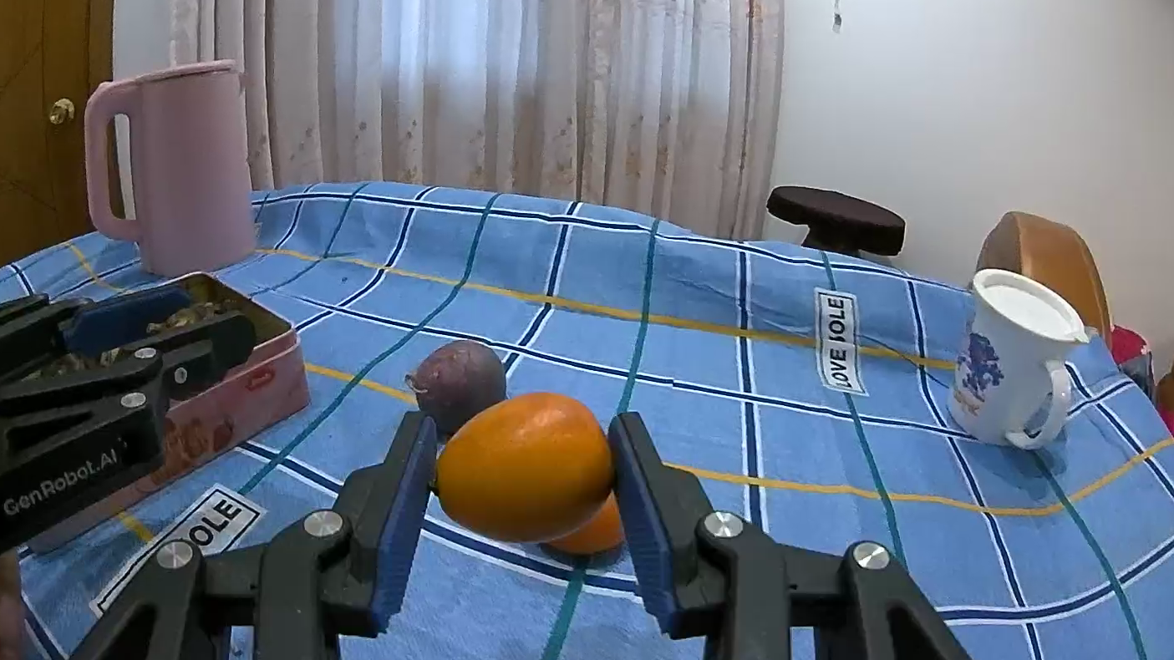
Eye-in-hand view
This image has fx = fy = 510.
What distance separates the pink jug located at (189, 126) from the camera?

Estimated at 40.8cm.

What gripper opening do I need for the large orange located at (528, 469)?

It's about 3.8cm across.

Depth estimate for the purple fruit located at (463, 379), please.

Approximately 24.5cm.

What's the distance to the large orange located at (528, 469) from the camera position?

The depth is 10.0cm.

